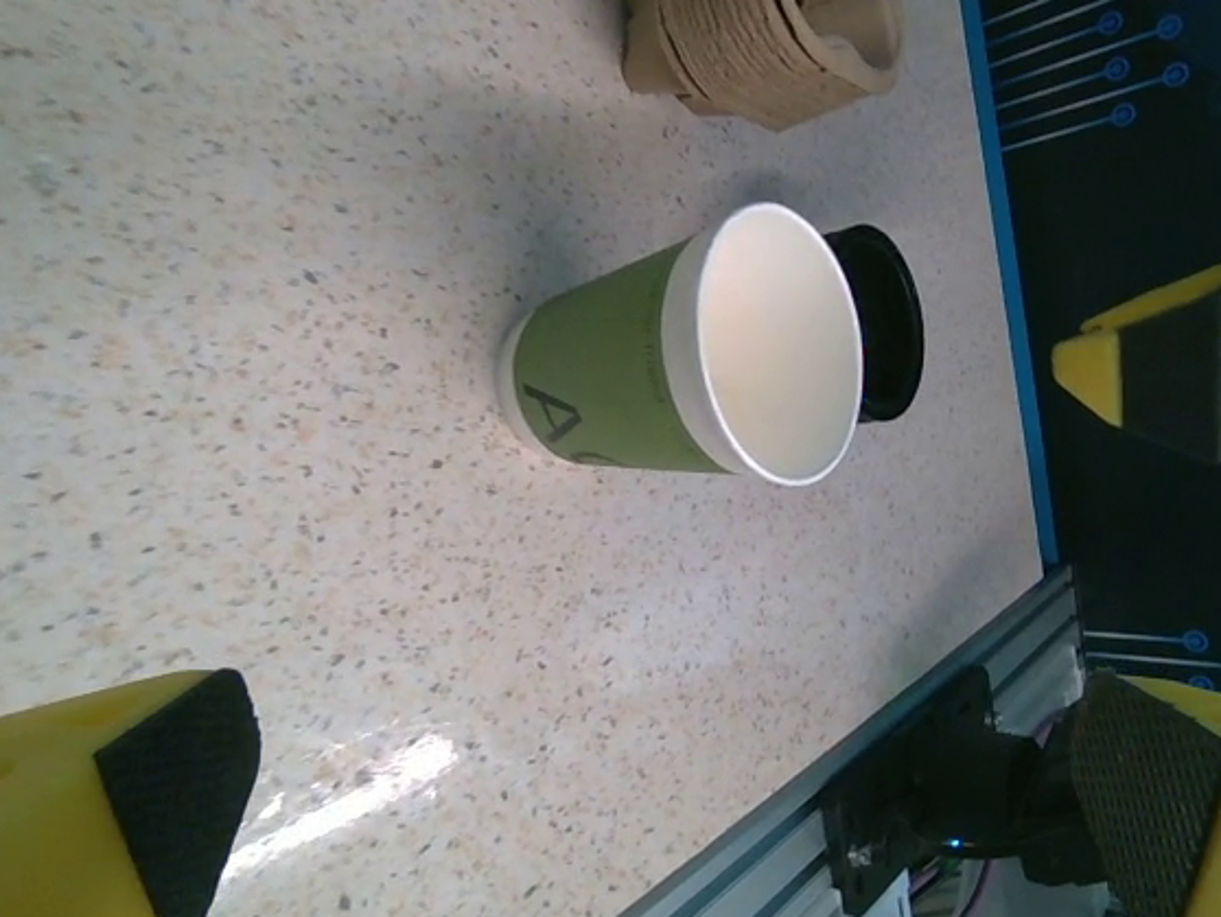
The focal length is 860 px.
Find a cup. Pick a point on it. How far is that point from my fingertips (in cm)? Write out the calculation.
Where the fingertips would meet: at (663, 718), depth ≈ 9.3 cm
Cup: at (703, 353), depth ≈ 23.0 cm
Forward = object depth - fingertip depth = 23.0 - 9.3 = 13.7 cm
Right of the fingertips ≈ 1.3 cm
Down from the fingertips ≈ -4.8 cm
Straight-line distance = √(forward² + right² + down²) = √(13.7² + 1.3² + (-4.8)²) = 14.6 cm
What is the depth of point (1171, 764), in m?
0.076
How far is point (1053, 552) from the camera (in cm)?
73.5
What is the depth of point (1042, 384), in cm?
73.7
